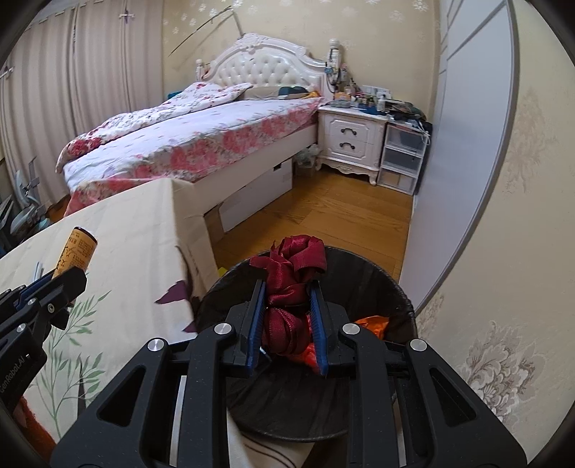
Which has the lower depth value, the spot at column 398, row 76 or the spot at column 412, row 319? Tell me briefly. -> Going with the spot at column 412, row 319.
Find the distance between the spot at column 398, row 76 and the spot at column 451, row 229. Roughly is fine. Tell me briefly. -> The distance is about 172 centimetres.
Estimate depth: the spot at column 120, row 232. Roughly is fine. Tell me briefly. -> Roughly 26 centimetres.
